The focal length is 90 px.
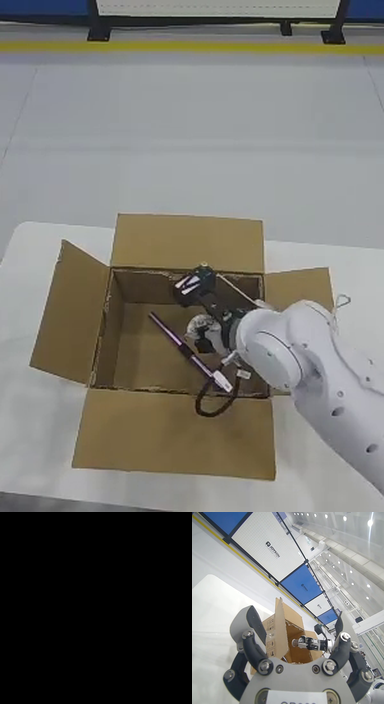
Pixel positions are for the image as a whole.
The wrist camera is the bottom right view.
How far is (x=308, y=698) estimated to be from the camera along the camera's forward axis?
43mm

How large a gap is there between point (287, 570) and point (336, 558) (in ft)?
19.91

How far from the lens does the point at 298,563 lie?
7.578 ft

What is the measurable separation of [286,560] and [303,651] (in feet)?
7.38

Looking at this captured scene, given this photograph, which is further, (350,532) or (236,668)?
(350,532)

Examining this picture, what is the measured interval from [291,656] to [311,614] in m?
3.67

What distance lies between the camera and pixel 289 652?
63.7cm

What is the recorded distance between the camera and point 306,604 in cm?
357.2

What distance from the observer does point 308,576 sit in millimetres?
2638

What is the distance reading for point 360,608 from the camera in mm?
5541

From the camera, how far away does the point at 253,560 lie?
215.6 centimetres

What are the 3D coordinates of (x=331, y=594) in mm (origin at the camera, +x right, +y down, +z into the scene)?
(3419, -1074, 6437)

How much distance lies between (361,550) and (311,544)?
372.4 centimetres

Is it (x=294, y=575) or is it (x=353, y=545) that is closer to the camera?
(x=294, y=575)

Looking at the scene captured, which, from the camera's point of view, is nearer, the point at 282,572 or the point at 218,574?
the point at 218,574

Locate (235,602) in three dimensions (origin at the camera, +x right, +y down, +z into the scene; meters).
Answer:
(-0.296, -0.032, 0.513)

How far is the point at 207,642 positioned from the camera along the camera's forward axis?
325mm

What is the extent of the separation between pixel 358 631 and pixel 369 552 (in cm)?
456.5

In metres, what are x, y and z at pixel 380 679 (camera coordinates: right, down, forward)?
(1.572, 1.236, 1.147)

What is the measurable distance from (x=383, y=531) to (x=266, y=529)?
16.334 feet

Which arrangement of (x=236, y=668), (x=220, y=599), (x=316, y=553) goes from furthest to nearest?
(x=316, y=553), (x=220, y=599), (x=236, y=668)

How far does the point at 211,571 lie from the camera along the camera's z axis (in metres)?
1.22

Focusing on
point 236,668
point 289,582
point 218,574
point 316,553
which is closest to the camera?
point 236,668
